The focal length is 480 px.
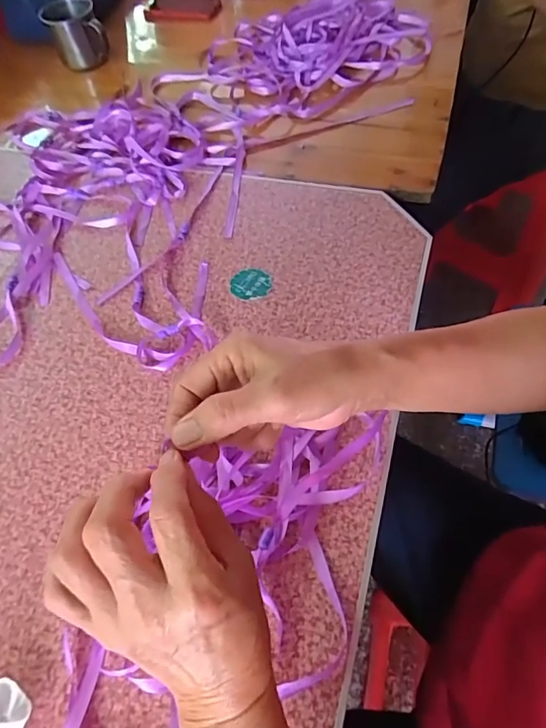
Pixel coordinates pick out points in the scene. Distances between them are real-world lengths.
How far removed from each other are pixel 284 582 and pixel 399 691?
0.744 meters

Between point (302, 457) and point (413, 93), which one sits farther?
point (413, 93)

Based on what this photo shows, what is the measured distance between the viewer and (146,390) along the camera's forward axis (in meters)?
0.469

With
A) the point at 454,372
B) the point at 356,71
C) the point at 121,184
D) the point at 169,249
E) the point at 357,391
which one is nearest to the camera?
the point at 357,391

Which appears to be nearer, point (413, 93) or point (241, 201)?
point (241, 201)

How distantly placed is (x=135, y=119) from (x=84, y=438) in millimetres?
486

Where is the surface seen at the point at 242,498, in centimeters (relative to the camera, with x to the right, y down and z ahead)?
(-2.4, 10.9, 39.0)

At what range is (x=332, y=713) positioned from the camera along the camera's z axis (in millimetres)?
317

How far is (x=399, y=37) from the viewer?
0.736m

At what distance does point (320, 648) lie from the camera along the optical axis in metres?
0.338

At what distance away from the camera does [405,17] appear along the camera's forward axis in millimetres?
754

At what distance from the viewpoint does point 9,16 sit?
0.901 m

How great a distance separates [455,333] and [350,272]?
20.7cm

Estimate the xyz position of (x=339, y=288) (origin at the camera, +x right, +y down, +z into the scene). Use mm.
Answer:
(72, -80, 511)

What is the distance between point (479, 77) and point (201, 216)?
605 mm

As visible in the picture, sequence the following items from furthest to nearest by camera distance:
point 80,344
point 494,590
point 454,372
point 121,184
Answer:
1. point 121,184
2. point 80,344
3. point 494,590
4. point 454,372

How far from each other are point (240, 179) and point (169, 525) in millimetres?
500

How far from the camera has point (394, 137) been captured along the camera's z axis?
2.066 feet

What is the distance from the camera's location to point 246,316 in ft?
1.657

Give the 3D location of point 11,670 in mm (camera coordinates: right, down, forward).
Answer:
(-187, 221, 350)

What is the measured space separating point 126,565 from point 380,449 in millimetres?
249

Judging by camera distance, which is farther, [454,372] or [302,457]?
[302,457]

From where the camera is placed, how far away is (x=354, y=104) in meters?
0.674
